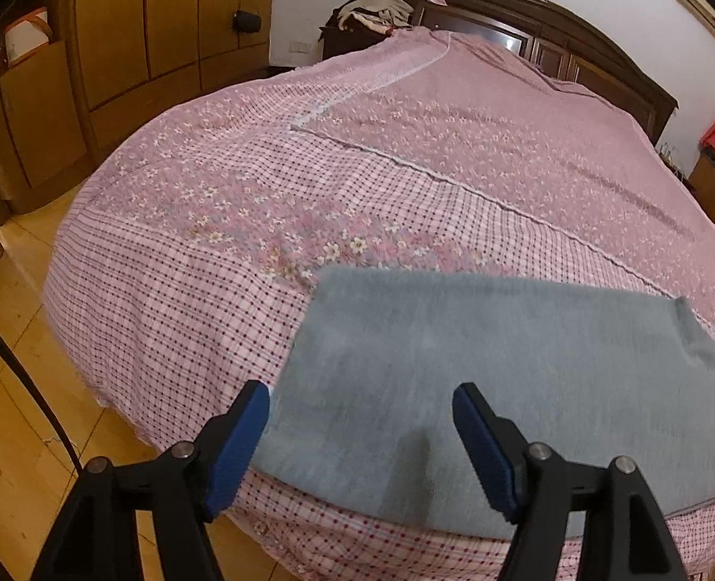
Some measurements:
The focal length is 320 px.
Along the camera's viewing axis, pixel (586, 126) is 0.723 m out.
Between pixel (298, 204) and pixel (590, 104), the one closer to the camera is pixel (298, 204).
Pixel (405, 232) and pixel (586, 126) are 0.972 m apart.
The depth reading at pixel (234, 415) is 0.088 m.
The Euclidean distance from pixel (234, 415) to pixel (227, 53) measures 2.450 m.
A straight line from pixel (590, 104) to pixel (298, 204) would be 1.771 m long.
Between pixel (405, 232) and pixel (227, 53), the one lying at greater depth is pixel (227, 53).
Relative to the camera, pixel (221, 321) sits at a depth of 0.192 m.
